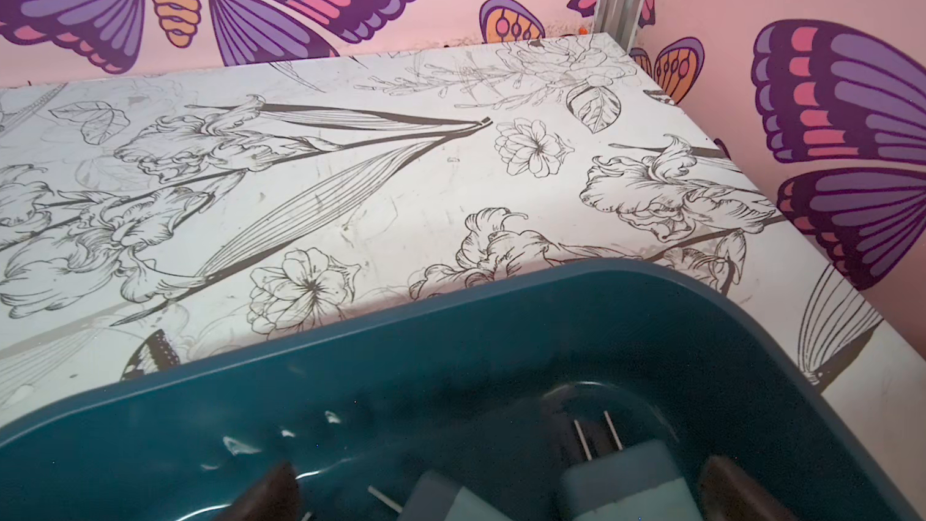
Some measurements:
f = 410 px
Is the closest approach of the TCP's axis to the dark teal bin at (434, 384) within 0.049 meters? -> Yes
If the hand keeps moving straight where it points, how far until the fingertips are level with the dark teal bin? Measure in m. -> 0.058
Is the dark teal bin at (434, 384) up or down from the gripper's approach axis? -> down
